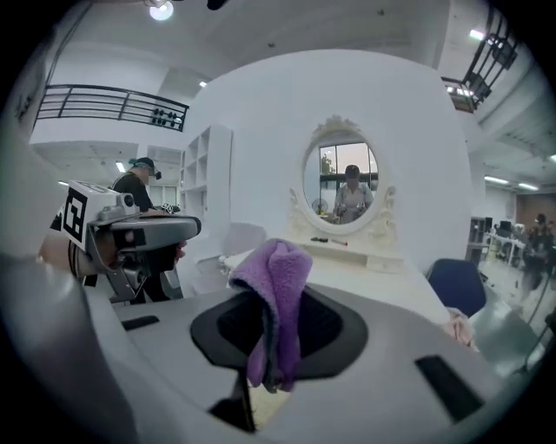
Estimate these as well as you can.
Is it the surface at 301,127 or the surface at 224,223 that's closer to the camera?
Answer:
The surface at 301,127.
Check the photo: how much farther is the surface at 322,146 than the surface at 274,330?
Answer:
684 millimeters.
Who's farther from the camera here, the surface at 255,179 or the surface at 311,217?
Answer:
The surface at 255,179.
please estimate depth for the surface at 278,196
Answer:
952 millimeters.
